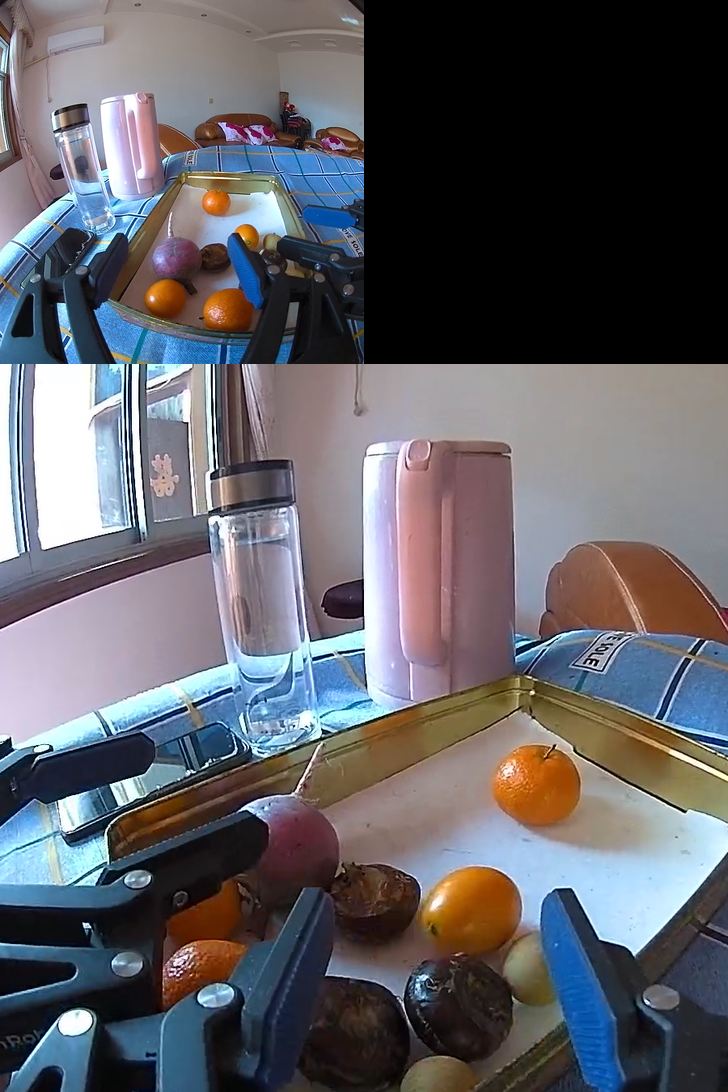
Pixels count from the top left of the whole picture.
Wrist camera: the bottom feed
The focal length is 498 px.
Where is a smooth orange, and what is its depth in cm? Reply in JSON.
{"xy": [471, 911], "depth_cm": 17.9}
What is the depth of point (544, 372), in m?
1.73
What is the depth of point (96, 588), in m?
1.06
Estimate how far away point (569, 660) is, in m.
0.43
